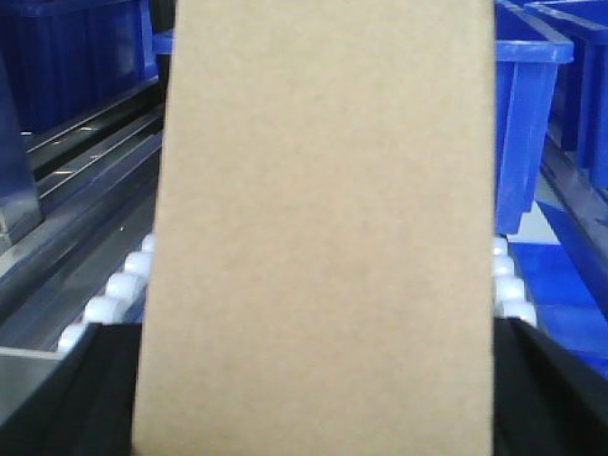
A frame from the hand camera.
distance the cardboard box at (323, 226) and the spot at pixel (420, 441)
About 3.2 centimeters.
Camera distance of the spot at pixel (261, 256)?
About 8.7 centimeters.
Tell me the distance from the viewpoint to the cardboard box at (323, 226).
About 8.7 centimeters.
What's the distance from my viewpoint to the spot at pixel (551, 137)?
About 76.9 centimeters.
